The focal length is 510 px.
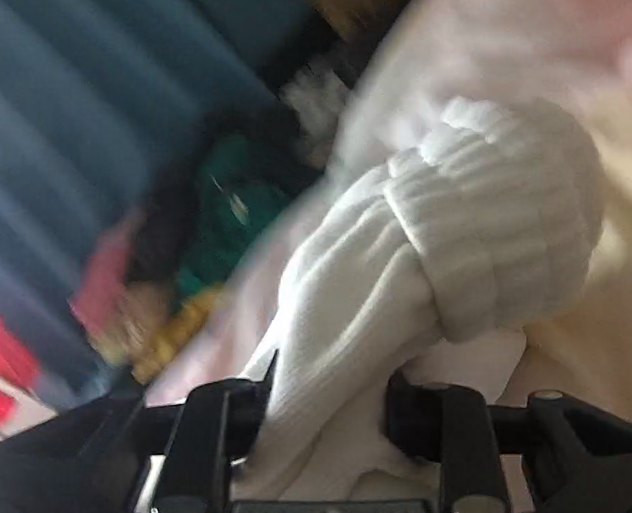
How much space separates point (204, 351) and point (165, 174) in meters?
0.959

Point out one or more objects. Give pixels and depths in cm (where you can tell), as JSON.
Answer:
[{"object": "teal curtain", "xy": [47, 21], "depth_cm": 118.4}, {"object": "garment", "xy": [460, 226]}]

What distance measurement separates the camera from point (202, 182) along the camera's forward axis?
1.141m

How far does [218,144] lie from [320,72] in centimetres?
35.1

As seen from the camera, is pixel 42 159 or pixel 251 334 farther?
pixel 42 159

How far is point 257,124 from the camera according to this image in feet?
3.742

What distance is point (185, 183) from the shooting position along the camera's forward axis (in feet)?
3.852

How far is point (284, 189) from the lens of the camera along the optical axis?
991 mm

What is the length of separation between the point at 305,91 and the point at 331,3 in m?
0.246

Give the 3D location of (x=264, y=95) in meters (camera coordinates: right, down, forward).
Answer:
(-0.150, -0.459, 1.403)

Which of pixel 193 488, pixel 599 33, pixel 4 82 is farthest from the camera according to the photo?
pixel 4 82

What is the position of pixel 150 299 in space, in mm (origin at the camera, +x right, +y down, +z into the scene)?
(-369, 98, 1102)

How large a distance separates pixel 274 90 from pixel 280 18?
0.762 ft

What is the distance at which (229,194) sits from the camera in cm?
106.9

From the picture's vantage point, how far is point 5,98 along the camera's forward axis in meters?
1.198

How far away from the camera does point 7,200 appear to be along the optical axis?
4.163ft

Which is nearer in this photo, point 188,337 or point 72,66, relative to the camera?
point 188,337

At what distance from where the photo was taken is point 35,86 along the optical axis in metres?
1.223
